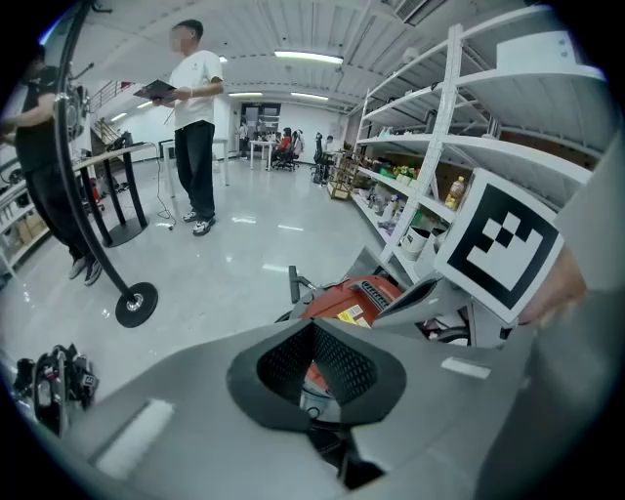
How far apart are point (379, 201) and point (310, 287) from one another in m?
1.51

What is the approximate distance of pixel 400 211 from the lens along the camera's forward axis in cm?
138.7

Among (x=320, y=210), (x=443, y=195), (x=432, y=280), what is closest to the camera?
(x=432, y=280)

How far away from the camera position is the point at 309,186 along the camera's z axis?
9.260 ft

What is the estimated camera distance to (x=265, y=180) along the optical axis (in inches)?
106.85

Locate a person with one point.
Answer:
[195, 116]

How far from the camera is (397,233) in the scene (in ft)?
3.38

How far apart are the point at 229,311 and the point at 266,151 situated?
16.389 feet

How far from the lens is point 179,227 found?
1.08 meters

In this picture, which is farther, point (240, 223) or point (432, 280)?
point (240, 223)

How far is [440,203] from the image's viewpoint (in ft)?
2.46

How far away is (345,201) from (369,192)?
17.25 inches

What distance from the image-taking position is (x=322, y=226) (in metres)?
1.50

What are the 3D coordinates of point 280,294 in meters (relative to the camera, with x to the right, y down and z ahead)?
(-0.171, 0.256, 0.777)

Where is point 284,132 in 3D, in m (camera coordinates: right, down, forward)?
(-0.775, -3.275, 3.521)

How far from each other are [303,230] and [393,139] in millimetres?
1267

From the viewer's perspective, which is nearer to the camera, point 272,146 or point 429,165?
point 429,165

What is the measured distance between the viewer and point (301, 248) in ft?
3.73

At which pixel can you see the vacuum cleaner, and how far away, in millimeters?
(352,298), 311 millimeters
